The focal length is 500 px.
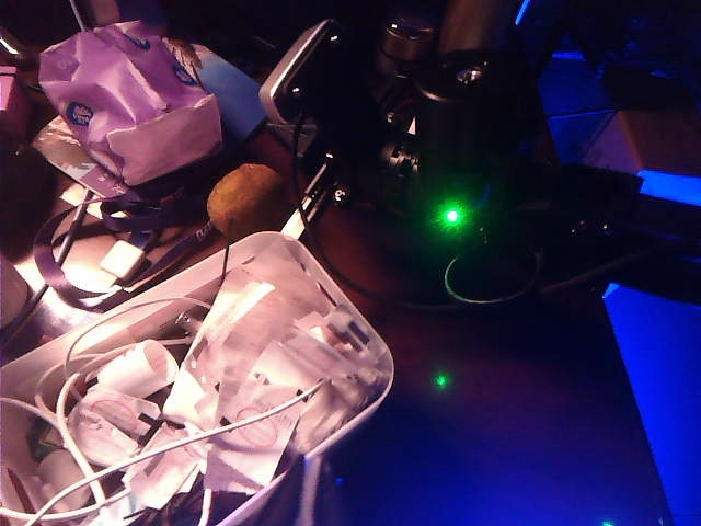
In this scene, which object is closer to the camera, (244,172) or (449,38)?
(244,172)

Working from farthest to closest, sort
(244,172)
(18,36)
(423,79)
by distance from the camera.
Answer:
(18,36) > (244,172) > (423,79)

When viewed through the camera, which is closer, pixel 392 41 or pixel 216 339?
pixel 216 339

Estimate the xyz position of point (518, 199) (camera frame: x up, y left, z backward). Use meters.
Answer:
(0.040, -0.098, -0.308)

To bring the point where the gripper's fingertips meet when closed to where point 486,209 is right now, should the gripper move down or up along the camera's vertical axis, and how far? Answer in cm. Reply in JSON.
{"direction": "up", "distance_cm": 7.3}

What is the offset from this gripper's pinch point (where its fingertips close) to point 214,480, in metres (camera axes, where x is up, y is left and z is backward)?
(-0.087, 0.075, -0.194)

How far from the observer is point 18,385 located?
0.315 meters

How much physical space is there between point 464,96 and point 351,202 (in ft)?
0.489

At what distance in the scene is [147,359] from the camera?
1.071 ft

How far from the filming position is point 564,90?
0.613 meters

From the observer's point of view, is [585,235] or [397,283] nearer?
[585,235]

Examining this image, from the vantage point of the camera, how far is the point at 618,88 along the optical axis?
1.997 ft

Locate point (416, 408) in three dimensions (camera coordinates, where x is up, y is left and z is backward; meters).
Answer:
(-0.117, -0.046, -0.404)

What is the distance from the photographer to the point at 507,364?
0.435 meters

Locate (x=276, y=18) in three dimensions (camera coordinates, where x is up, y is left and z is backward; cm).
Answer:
(29.3, 9.9, -59.5)

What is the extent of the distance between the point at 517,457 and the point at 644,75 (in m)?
0.515

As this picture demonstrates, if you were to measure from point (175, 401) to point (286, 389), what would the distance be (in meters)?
0.068

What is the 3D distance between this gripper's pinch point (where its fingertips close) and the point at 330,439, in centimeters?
22.2

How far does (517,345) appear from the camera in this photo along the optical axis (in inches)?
17.57

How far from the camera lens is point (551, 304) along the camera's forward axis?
18.68 inches

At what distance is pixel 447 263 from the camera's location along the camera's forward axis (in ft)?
1.568

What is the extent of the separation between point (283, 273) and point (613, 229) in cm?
21.7

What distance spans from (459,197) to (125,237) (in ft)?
0.966

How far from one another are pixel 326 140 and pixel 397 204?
6.8cm

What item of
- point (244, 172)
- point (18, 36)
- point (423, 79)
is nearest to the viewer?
point (423, 79)

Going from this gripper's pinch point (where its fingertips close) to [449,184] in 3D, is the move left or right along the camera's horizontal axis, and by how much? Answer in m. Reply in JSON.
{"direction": "right", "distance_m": 0.066}

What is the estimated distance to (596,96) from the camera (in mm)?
605
